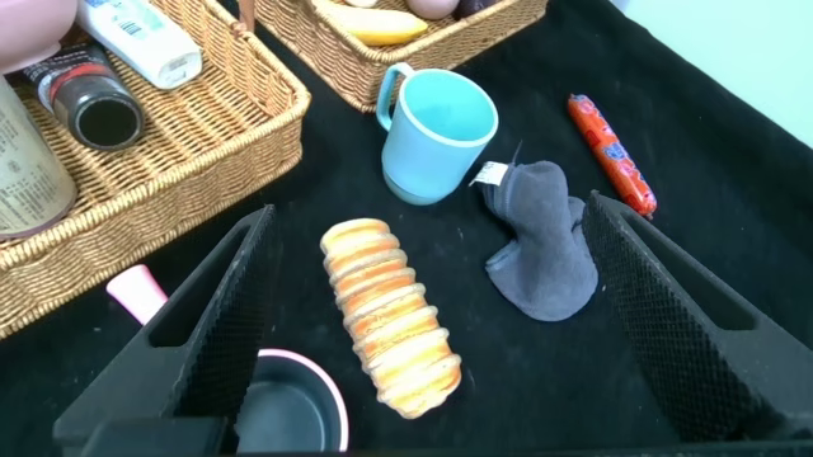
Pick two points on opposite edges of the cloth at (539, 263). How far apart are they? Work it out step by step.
Physical span ≈ 13.7 cm
Opposite edges: (521, 165), (551, 321)
Span in pixels = √((551 − 521)² + (321 − 165)²) = 159 px
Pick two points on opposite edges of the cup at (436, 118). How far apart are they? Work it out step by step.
Physical span ≈ 11.3 cm
Opposite edges: (421, 204), (445, 70)
Span in pixels = √((445 − 421)² + (204 − 70)²) = 136 px
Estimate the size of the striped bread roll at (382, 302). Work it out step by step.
Physical span ≈ 14.0 cm
Opposite edges: (345, 222), (431, 406)
Span in pixels = √((431 − 345)² + (406 − 222)²) = 203 px
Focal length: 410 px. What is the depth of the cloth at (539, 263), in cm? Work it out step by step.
Depth = focal length × physical span ÷ span in pixels = 410 × 13.7 ÷ 159 = 35.3 cm
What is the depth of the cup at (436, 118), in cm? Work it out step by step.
Depth = focal length × physical span ÷ span in pixels = 410 × 11.3 ÷ 136 = 34.1 cm
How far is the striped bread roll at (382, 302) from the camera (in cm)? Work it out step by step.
Depth = focal length × physical span ÷ span in pixels = 410 × 14.0 ÷ 203 = 28.3 cm
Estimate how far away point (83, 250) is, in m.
0.242
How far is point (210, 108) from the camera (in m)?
0.362
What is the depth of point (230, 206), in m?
0.327
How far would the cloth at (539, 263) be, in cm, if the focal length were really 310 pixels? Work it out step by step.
Depth = focal length × physical span ÷ span in pixels = 310 × 13.7 ÷ 159 = 26.7 cm
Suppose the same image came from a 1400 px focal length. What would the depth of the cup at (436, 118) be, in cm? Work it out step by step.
Depth = focal length × physical span ÷ span in pixels = 1400 × 11.3 ÷ 136 = 116.3 cm
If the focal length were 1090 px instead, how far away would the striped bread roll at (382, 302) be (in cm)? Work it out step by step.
Depth = focal length × physical span ÷ span in pixels = 1090 × 14.0 ÷ 203 = 75.2 cm
